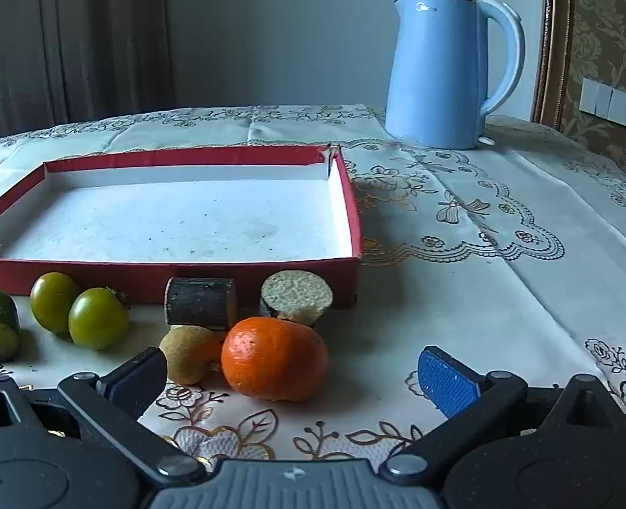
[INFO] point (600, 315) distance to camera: 22.2 centimeters
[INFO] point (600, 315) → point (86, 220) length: 42.0 centimeters
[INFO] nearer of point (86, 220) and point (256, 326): point (256, 326)
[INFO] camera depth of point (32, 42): 69.7 centimeters
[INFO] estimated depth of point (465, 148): 52.2 centimeters
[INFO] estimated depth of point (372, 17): 101.6 centimeters
